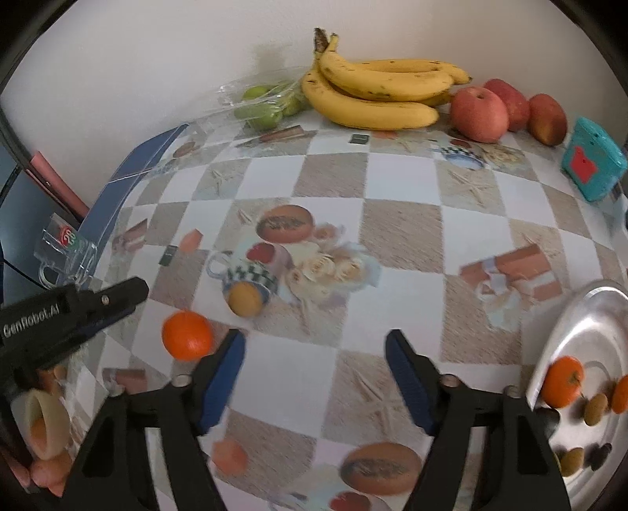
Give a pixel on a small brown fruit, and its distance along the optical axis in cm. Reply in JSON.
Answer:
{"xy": [245, 299], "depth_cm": 16.0}

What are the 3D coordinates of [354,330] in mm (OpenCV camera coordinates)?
(27, 39, 152)

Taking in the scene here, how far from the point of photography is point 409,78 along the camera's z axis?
182 mm

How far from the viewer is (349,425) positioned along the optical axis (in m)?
0.125

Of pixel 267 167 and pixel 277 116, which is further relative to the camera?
pixel 277 116

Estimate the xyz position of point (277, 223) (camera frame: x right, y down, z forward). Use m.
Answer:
(-0.031, -0.041, 0.206)

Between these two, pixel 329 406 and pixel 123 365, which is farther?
pixel 123 365

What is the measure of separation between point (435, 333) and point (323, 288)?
0.083 meters

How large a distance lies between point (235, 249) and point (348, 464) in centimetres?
18.9

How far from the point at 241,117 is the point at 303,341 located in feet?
0.948

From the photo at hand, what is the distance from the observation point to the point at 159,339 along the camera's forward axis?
18.4 centimetres

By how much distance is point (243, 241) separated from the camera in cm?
20.7

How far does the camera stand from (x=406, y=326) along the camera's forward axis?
0.145 m

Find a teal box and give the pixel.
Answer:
(591, 161)

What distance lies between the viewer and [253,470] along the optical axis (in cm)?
12.0

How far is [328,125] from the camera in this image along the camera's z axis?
0.859 ft

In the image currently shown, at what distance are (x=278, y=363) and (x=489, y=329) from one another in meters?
0.147

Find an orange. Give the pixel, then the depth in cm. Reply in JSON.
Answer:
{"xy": [187, 334], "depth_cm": 14.4}

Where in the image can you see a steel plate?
(569, 326)

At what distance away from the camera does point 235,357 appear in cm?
9.6

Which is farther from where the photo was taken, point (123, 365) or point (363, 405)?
point (123, 365)
